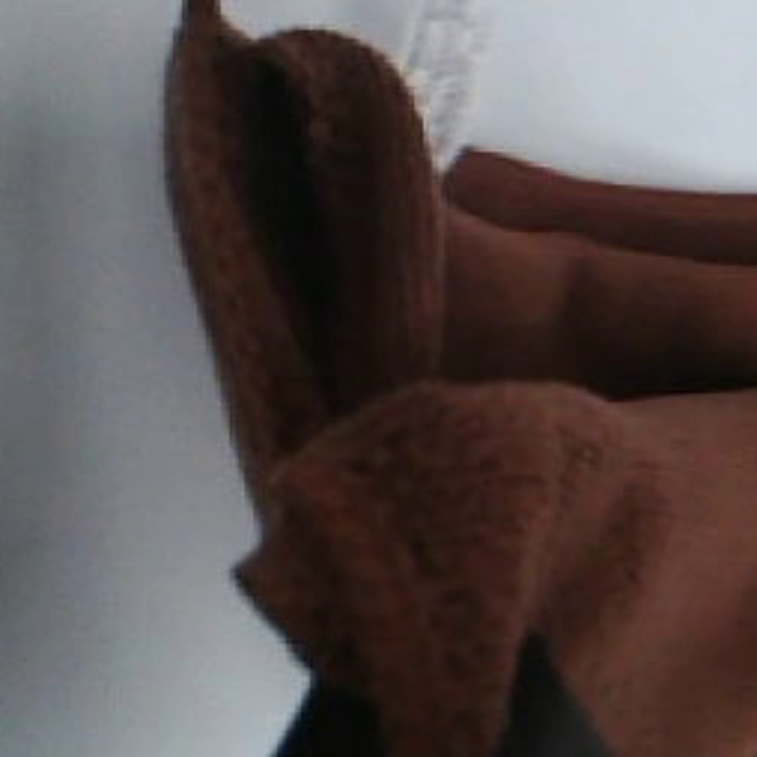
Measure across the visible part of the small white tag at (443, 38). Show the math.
Real size ≈ 1.4 cm
Edges: (406, 30), (484, 47)
Size in the image = √((484 - 406)² + (47 - 30)²) = 80 px
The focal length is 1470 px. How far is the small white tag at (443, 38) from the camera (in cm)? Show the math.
Depth = focal length × real size / size in the image = 1470 × 1.4 / 80 = 25.7 cm
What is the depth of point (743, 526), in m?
0.24
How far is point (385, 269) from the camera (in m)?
0.13
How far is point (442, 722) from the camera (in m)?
0.10
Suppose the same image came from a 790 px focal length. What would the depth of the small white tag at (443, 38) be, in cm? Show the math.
Depth = focal length × real size / size in the image = 790 × 1.4 / 80 = 13.8 cm
